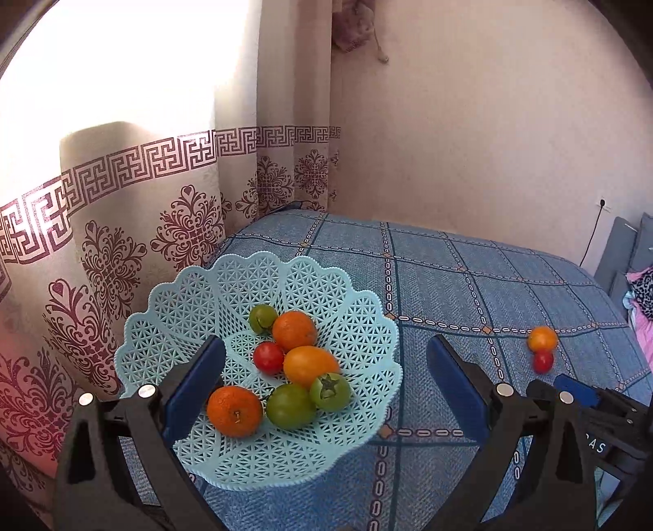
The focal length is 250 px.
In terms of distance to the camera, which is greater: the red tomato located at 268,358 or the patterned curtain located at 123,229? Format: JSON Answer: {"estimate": "patterned curtain"}
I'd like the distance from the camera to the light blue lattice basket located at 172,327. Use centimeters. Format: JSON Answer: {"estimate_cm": 19.6}
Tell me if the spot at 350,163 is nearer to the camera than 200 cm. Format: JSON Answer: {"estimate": true}
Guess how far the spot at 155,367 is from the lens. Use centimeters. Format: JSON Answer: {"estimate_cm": 15.9}
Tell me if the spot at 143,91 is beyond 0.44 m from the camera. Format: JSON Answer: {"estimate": false}
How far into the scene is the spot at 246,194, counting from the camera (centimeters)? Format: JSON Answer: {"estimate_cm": 43.4}
